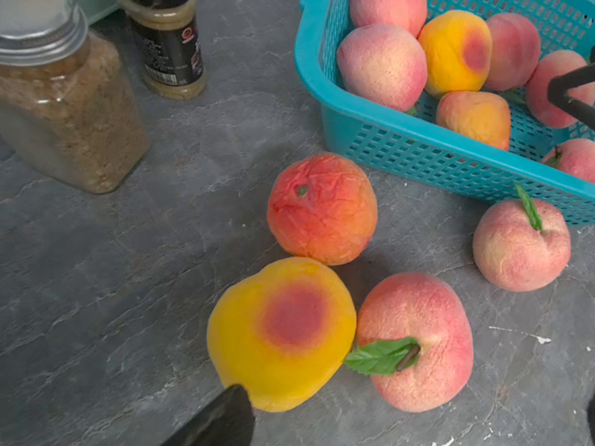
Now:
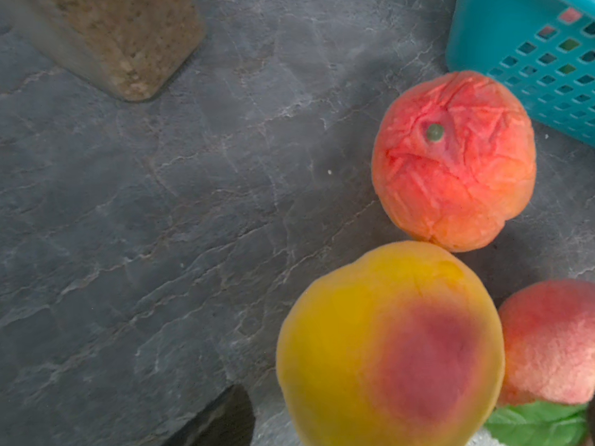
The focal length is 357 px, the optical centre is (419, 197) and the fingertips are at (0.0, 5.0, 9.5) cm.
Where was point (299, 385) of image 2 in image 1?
[219, 346]
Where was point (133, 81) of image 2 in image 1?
[102, 181]
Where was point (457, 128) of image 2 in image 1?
[313, 187]
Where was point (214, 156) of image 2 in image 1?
[159, 223]
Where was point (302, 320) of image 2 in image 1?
[219, 306]
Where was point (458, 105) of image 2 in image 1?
[314, 173]
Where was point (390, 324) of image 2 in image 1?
[271, 299]
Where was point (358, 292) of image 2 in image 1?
[252, 286]
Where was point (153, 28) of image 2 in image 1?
[118, 148]
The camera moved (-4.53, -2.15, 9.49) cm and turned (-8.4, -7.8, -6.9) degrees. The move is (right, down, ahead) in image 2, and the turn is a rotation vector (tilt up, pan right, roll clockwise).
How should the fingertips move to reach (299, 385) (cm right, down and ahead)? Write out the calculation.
Match in image 1: (219, 346)
Lens distortion: small
Corrected for the turn = (219, 346) rotated by (8.4, 7.8, 6.9) degrees = (274, 261)
Shift in y = 261 - 385 = -124 px
Pixels from centre = 261 - 197 = 64 px
Depth = (focal length * move down - pixels from centre * move ahead) / shift = (357 * (-2.15) - 64 * 9.49) / (-124) = (-767.55 - 607.36) / (-124) = -1374.91 / (-124) = 11.1 cm
Right of the camera ~ -3.7 cm
Down from the camera ~ 5.5 cm
Offset = (right, down, depth) - fingertips = (-3.7, 5.5, 11.1) - (0.0, 5.0, 9.5) = (-3.7, 0.5, 1.6) cm
If I closed now, would that point be between the fingertips? maybe
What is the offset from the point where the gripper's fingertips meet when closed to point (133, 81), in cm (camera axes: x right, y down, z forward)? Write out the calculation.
Match in image 1: (102, 181)
Lens distortion: small
Corrected for the turn = (102, 181) rotated by (8.4, 7.8, 6.9) degrees = (181, 100)
Shift in x = 181 - 133 = 48 px
Pixels from centre = 181 - 419 = -238 px
Depth = (focal length * move right - pixels from centre * move ahead) / shift = (357 * (-4.53) - (-238) * 9.49) / 48 = (-1617.21 - (-2258.62)) / 48 = 641.41 / 48 = 13.4 cm
Right of the camera ~ -10.8 cm
Down from the camera ~ -4.1 cm
Offset = (right, down, depth) - fingertips = (-10.8, -4.1, 13.4) - (0.0, 5.0, 9.5) = (-10.8, -9.1, 3.9) cm
If I closed now, would that point be between the fingertips? no
